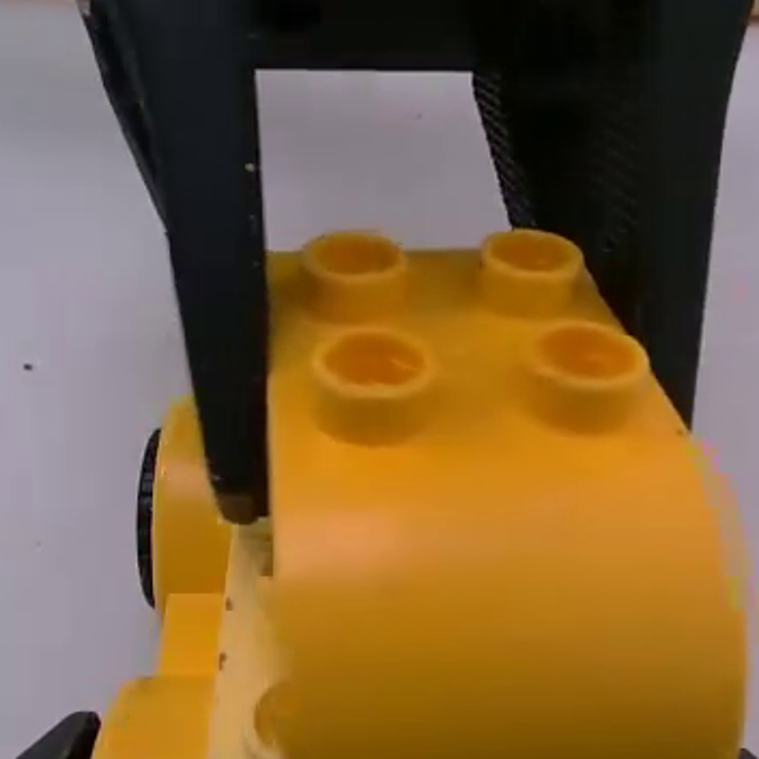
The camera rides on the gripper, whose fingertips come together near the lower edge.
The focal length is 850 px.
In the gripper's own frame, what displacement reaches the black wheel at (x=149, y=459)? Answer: 3.1 centimeters left, 2.3 centimeters up and 2.9 centimeters forward
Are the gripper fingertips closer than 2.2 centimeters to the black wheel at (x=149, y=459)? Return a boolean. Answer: False
